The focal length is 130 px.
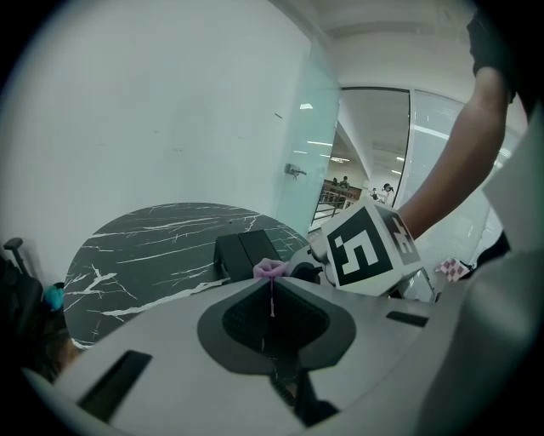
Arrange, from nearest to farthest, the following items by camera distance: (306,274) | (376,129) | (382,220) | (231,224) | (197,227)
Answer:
(382,220)
(306,274)
(197,227)
(231,224)
(376,129)

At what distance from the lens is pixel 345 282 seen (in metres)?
0.091

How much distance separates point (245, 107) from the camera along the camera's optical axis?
66.6 cm

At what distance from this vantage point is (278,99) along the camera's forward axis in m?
0.785

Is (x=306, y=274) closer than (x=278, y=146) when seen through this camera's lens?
Yes

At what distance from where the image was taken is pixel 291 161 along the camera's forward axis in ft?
3.565

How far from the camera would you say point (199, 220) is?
48.5 centimetres

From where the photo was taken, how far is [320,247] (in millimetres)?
132

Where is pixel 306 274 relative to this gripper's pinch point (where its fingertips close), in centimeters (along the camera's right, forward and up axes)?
(4.5, 7.0, -3.4)

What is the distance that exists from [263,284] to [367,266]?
0.078 m

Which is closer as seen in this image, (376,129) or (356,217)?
(356,217)

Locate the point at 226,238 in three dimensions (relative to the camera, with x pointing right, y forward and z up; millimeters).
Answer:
(-89, 247, -43)

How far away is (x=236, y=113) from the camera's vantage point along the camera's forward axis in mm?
649

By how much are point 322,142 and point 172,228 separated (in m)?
1.569

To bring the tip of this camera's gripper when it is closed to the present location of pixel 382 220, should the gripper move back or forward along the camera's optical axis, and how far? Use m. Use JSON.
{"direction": "back", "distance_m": 0.034}

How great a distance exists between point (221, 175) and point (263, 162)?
34.3 centimetres

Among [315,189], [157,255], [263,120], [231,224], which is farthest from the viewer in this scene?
[315,189]

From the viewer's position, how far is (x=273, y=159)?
3.139 feet

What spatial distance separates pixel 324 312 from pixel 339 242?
6.7 centimetres

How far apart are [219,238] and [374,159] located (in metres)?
5.405

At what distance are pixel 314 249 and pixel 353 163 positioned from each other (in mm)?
4661

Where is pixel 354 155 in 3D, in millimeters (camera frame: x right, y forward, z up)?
(2507, 3241, 1834)

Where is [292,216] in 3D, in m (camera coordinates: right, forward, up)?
(0.231, 1.358, -0.002)

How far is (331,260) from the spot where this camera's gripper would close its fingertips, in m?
0.051

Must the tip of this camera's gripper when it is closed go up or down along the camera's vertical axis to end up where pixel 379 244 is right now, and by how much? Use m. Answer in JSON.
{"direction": "up", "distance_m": 0.034}

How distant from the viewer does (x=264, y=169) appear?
0.934m

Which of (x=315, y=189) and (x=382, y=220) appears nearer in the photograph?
(x=382, y=220)
